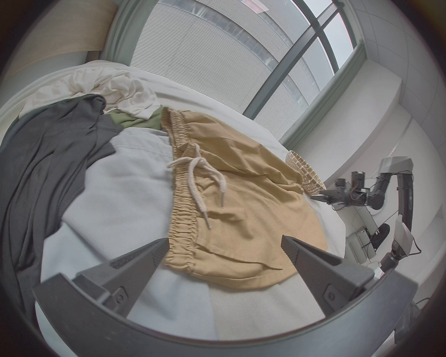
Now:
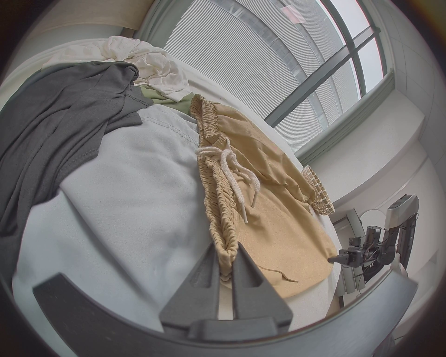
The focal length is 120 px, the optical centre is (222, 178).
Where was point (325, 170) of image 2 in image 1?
[312, 149]
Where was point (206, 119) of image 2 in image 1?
[176, 130]
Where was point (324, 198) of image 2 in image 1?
[312, 179]
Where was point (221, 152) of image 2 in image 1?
[191, 160]
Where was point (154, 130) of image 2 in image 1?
[127, 155]
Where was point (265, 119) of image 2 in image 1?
[243, 112]
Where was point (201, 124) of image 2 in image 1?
[173, 136]
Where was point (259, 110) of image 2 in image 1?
[236, 105]
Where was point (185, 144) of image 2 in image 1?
[159, 160]
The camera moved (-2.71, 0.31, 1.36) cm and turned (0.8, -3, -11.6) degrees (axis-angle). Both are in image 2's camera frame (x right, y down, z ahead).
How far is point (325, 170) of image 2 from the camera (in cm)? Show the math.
Same point in image 1: (312, 149)
Lens distortion: too large to triangulate
Estimated depth ≈ 154.9 cm
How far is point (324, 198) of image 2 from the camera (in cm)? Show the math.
Same point in image 1: (312, 179)
Lens distortion: too large to triangulate
Estimated depth ≈ 40.0 cm
